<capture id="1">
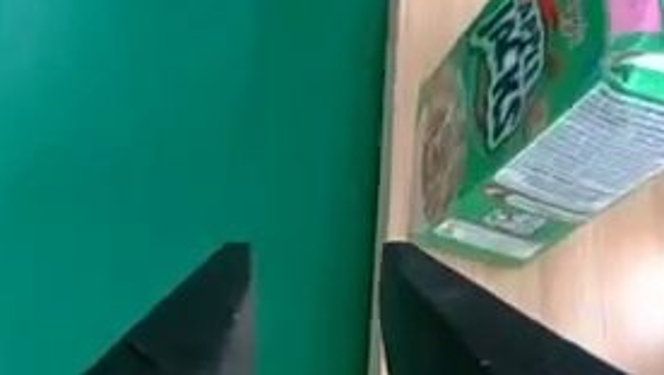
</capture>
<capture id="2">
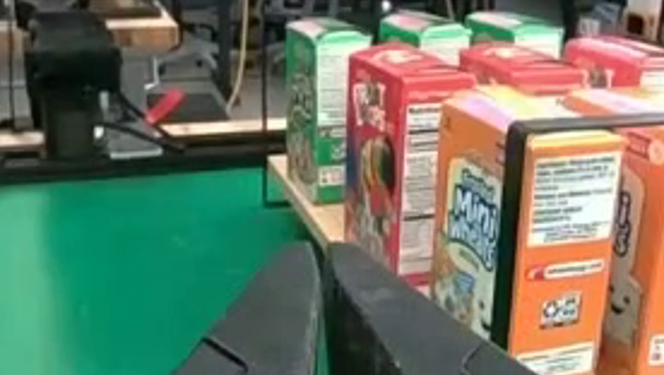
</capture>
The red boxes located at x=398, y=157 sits 42 centimeters from the camera.
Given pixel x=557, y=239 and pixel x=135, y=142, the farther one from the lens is pixel x=135, y=142.
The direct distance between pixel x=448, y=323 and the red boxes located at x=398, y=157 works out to 34 centimeters.
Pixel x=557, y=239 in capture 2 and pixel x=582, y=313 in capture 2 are 4 centimeters apart.
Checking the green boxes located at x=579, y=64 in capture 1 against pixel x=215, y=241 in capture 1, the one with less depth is the green boxes located at x=579, y=64 in capture 1.
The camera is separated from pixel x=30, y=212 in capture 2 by 64 centimeters.
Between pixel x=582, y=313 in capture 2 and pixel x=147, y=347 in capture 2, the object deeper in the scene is pixel x=147, y=347 in capture 2.
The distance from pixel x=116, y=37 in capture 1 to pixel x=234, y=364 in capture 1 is 28 centimeters.
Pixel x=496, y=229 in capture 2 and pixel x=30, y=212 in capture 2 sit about 45 centimeters from each other.
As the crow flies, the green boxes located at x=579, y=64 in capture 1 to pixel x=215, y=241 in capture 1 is 16 centimeters.
